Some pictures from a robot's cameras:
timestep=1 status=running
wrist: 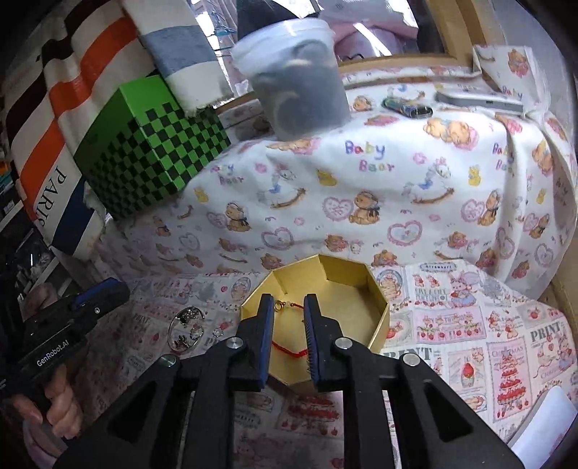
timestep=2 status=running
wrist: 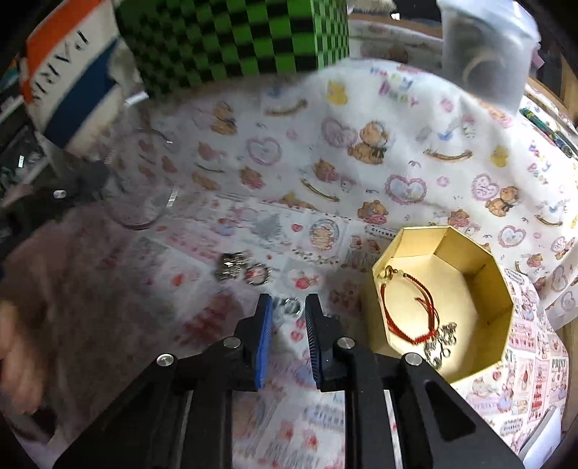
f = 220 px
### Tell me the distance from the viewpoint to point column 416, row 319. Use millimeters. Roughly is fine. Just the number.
142

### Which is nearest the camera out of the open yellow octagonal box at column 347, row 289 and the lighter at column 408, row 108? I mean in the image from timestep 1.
lighter

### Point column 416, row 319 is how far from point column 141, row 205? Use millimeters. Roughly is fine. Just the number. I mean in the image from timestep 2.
356

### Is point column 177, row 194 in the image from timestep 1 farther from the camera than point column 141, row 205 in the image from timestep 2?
nope

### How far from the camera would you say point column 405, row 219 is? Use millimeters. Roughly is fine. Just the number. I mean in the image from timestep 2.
187

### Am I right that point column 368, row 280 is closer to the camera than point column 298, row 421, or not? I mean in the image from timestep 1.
nope

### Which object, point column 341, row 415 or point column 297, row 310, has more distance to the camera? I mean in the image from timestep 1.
point column 297, row 310

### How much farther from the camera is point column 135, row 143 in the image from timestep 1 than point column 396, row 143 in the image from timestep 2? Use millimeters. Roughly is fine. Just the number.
24

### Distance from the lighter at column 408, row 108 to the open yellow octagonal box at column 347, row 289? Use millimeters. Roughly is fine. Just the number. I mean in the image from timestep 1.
180

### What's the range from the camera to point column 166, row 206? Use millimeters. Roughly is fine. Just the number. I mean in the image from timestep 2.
254

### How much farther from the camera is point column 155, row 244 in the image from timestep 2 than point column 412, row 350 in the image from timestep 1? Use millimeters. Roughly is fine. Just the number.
71

